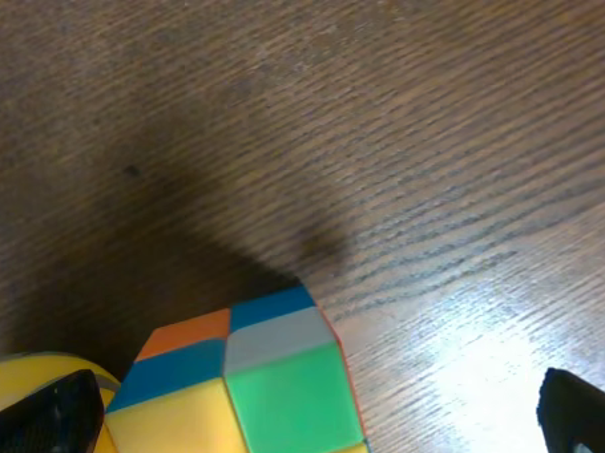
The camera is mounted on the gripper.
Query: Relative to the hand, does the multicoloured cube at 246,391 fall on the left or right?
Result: Confirmed: left.
